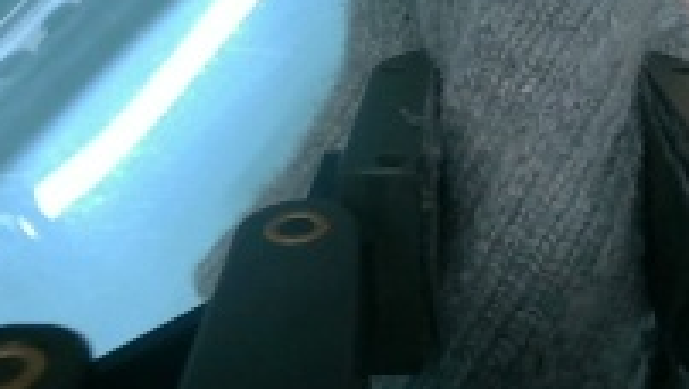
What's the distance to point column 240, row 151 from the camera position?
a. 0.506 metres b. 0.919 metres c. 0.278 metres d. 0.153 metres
d.

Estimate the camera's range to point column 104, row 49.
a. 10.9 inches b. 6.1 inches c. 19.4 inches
b.

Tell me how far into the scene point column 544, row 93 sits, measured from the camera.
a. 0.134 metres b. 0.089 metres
b.

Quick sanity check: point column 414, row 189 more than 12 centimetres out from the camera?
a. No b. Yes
a.

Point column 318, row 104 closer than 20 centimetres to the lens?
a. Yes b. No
a.

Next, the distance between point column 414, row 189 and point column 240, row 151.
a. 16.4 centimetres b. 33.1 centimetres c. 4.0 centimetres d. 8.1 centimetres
d.

